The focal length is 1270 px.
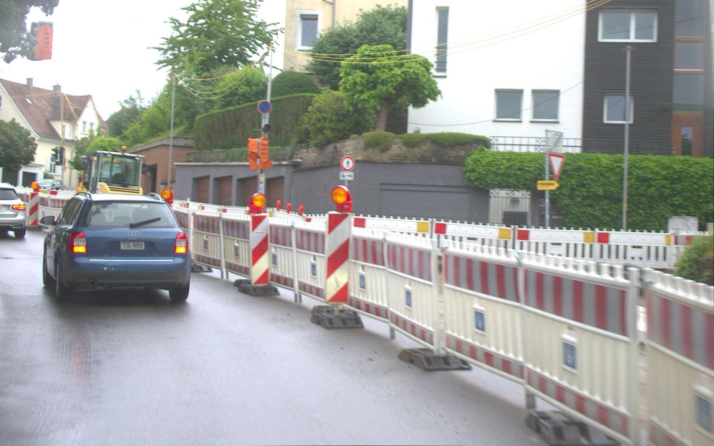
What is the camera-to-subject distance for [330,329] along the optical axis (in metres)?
14.0

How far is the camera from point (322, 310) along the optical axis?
15310 millimetres

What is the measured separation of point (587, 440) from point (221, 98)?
53.2 meters

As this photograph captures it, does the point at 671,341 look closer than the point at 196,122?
Yes

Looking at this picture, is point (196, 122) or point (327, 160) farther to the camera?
point (196, 122)

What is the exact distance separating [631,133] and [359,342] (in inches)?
1050

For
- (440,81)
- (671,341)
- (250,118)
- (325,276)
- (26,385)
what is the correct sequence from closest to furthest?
(671,341), (26,385), (325,276), (440,81), (250,118)

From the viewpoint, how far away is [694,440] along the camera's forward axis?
616cm

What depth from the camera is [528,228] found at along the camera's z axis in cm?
3365

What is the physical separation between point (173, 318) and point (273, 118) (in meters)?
30.0

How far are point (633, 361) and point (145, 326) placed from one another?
8085 mm

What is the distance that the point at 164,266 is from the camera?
620 inches

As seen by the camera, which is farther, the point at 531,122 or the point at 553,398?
the point at 531,122

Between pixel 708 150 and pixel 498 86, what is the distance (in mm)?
6534

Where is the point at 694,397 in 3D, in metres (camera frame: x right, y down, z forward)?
(1.64, 0.85, 6.13)

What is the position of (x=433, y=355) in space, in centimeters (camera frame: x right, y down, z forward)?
(68, 119, 1114)

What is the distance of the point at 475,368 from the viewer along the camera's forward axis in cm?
1098

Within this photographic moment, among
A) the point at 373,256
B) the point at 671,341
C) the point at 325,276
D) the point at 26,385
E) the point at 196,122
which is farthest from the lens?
the point at 196,122

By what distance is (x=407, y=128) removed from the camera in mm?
43830

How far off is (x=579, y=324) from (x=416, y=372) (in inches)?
126

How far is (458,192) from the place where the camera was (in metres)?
36.1

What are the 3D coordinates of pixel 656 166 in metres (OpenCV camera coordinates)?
(8.25, -1.41, 34.87)

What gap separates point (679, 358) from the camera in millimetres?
6473
